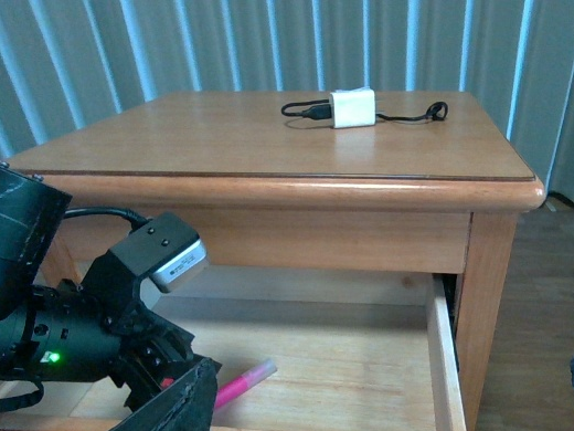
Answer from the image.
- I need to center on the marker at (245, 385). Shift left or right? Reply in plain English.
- In the photo, the marker at (245, 385) is found to the left of the gripper.
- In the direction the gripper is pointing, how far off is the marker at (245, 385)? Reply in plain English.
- The axial distance from the jaws to the marker at (245, 385) is 23.6 centimeters.
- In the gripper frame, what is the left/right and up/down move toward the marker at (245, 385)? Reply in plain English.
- To center the marker at (245, 385) on the tool axis, the gripper moves 11.3 centimeters to the left and 23.9 centimeters down.
